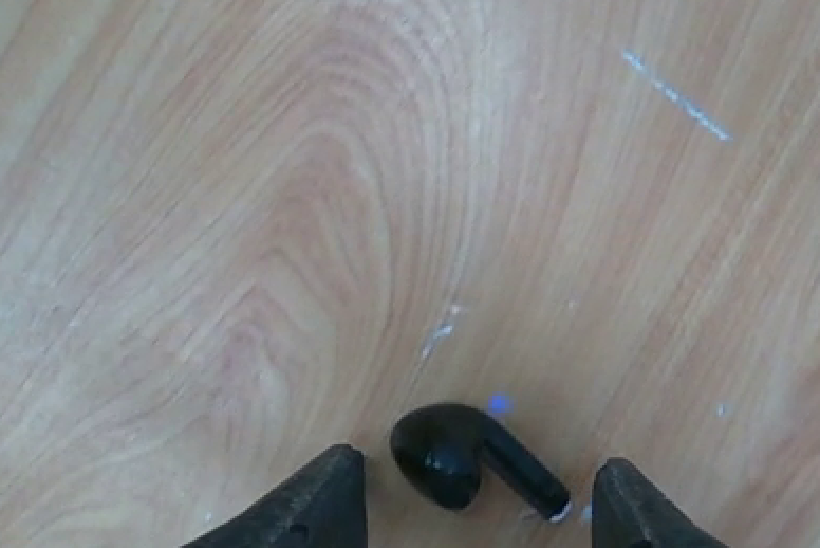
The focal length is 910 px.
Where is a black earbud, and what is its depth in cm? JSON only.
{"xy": [451, 439], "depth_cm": 14.5}
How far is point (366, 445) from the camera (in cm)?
15.2
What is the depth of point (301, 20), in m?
0.143
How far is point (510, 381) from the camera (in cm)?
15.2
